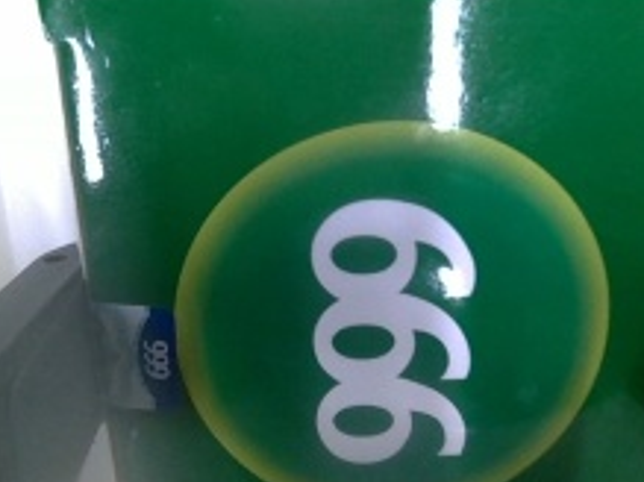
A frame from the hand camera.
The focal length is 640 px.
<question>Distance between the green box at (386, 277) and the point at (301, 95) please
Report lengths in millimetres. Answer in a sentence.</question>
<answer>Going straight from the green box at (386, 277) to the point at (301, 95) covers 23 mm.</answer>
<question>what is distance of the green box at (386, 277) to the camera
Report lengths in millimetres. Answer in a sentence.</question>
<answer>The camera is separated from the green box at (386, 277) by 74 mm.</answer>
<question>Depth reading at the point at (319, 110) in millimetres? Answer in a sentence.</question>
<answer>The range from the camera to the point at (319, 110) is 69 mm.</answer>
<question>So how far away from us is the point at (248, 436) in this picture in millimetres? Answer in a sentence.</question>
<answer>The depth of the point at (248, 436) is 81 mm.</answer>
